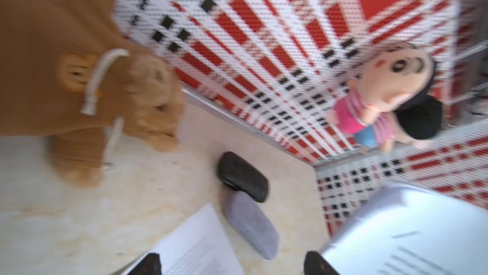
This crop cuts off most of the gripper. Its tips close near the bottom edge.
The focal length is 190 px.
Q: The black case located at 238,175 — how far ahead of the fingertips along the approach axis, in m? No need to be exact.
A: I'd say 0.26 m.
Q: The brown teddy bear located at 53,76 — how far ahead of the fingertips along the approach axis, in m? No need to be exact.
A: I'd say 0.12 m.
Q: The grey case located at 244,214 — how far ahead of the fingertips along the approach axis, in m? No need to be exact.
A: I'd say 0.21 m.
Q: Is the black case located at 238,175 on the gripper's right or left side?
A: My answer: right.
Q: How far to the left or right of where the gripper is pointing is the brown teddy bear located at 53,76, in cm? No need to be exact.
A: I'd say 16 cm left.
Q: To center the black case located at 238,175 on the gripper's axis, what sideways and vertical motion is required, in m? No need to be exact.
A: Shift 0.02 m right and 0.12 m down.
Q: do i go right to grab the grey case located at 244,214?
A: yes
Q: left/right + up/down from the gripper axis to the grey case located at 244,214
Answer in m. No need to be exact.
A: It's 0.02 m right and 0.17 m down in the gripper's frame.
